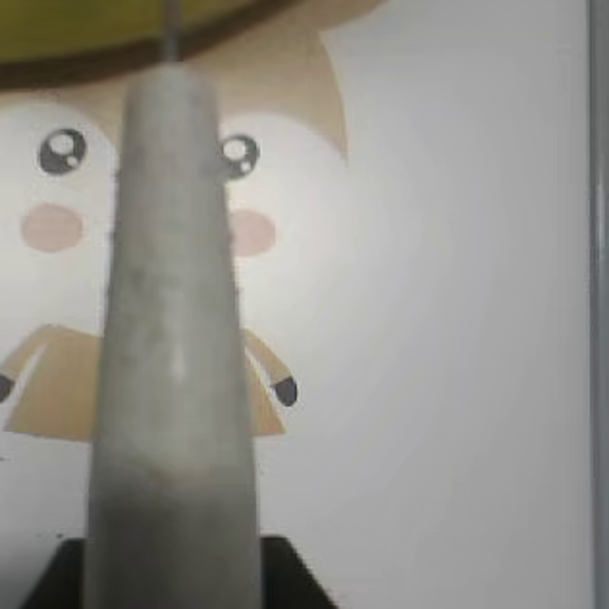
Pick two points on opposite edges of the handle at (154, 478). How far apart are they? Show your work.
Physical size ≈ 1.6 cm
Edge pixels: (91, 478), (255, 478)
Size in pixels = 255 - 91 = 164 px
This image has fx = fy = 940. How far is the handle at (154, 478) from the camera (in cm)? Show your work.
Distance from the camera = focal length × physical size / size in pixels = 940 × 1.6 / 164 = 9.2 cm
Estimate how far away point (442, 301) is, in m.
0.21
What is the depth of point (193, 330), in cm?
9.1
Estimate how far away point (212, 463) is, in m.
0.09
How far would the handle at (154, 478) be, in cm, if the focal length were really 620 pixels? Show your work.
Distance from the camera = focal length × physical size / size in pixels = 620 × 1.6 / 164 = 6.0 cm
